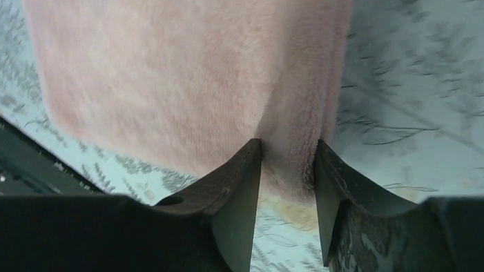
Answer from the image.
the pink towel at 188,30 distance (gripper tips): 77 millimetres
